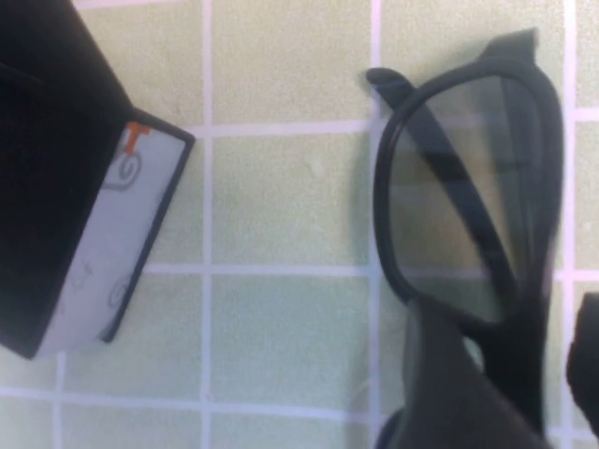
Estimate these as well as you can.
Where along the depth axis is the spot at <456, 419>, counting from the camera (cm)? around 7.1 cm
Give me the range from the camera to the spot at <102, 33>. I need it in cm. around 16.9 cm
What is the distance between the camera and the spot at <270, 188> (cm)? around 16.2 cm
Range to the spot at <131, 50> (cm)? around 16.6 cm
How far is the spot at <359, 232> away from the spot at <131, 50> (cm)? around 8.5 cm
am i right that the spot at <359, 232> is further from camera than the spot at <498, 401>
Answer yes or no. yes
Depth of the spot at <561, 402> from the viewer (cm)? around 14.5 cm
